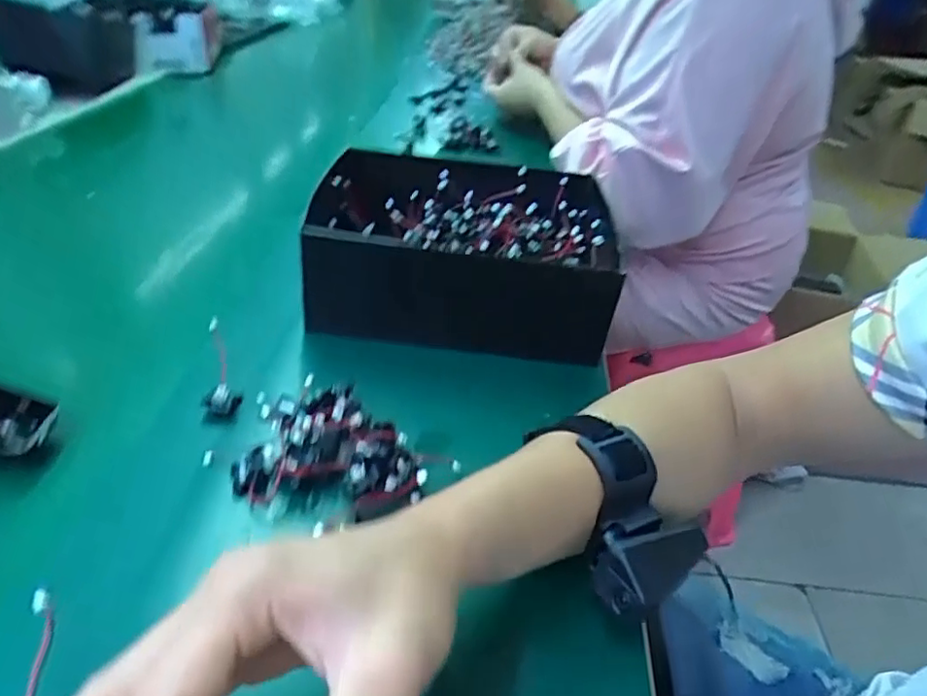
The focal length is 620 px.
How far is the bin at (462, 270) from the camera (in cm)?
52.0
